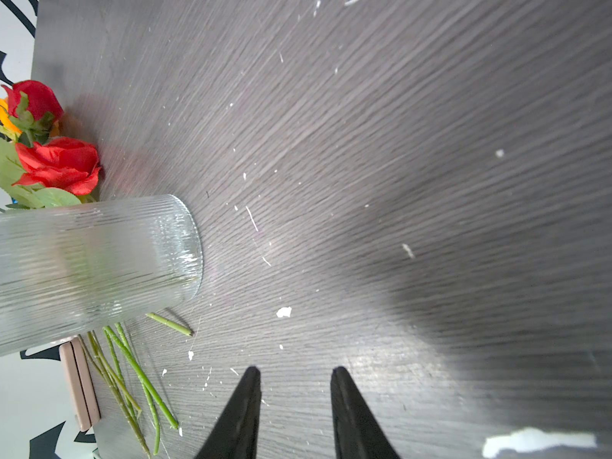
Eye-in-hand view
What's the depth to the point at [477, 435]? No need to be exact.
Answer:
10 centimetres.
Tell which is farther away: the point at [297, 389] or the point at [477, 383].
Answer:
The point at [297, 389].
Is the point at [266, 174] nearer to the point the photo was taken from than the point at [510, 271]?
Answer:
No.
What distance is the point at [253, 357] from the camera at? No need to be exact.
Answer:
18 centimetres.
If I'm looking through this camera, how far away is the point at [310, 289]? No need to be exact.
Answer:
14 centimetres.
